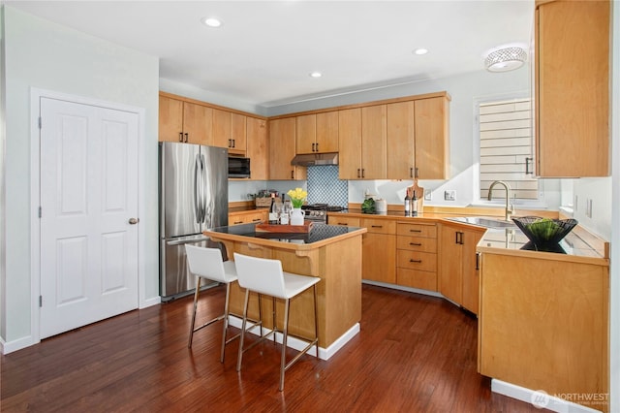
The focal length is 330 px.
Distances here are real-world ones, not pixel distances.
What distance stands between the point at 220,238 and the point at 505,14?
292cm

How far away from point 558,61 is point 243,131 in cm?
402

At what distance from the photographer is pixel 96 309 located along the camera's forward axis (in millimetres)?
3086

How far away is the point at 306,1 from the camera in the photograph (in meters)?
2.43

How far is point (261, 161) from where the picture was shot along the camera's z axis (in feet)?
17.7

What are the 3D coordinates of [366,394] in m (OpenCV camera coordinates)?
(0.35, 1.17, 2.03)

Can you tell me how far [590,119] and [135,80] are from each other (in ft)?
12.3

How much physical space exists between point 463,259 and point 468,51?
7.02 feet

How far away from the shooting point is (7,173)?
99.1 inches

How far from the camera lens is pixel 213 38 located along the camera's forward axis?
10.0 ft

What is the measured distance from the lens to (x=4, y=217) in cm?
253

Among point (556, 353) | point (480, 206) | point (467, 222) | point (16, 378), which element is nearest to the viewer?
point (556, 353)

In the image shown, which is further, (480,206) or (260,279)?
(480,206)

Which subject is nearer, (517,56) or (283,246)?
(283,246)

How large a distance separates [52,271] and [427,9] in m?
3.77

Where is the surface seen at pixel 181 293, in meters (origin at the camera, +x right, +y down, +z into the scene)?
(-1.51, 1.02, 3.82)

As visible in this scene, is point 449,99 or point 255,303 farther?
point 449,99

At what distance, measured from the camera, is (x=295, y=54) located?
136 inches

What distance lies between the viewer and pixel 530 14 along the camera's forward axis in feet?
8.60

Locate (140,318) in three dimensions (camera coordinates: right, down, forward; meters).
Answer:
(-1.66, 1.10, 3.19)

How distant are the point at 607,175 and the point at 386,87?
325cm

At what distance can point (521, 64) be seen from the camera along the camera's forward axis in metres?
2.86

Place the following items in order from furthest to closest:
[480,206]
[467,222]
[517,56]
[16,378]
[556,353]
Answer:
1. [480,206]
2. [467,222]
3. [517,56]
4. [16,378]
5. [556,353]
